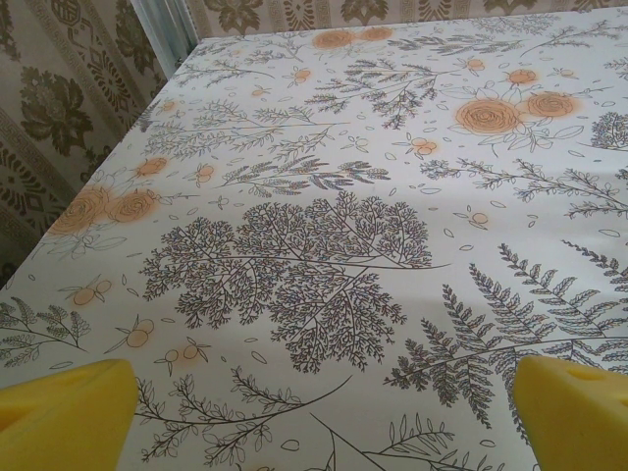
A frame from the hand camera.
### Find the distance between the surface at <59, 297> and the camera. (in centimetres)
20.9 cm or so.

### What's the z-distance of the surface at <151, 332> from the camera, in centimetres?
Roughly 18.6 cm from the viewpoint.

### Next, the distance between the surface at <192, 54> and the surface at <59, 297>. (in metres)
It comes to 0.285 m.

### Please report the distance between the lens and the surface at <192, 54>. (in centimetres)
38.9 cm or so.

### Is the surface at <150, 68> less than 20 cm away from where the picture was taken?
no

